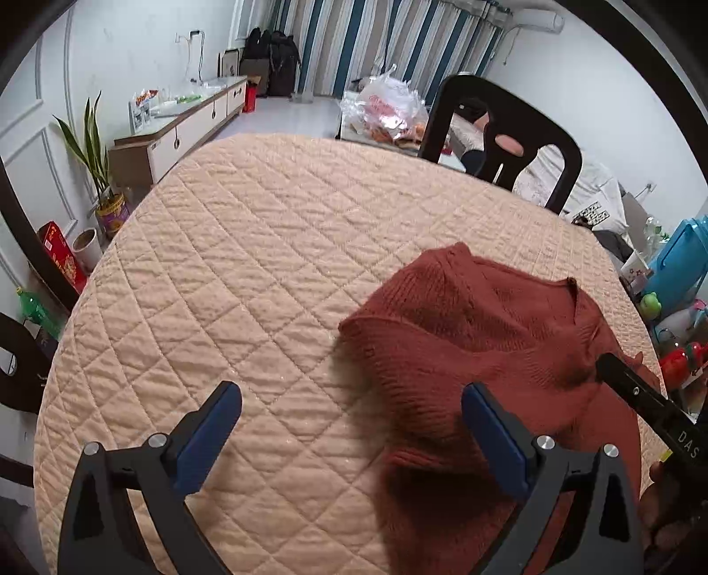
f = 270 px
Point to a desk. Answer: 248,247
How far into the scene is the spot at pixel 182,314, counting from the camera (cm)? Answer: 14.7
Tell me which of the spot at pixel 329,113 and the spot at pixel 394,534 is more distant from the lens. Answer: spot at pixel 329,113
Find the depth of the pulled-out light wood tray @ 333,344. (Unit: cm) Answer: Can't see any pulled-out light wood tray.
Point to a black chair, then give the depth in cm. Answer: 508,132, 41.0 cm
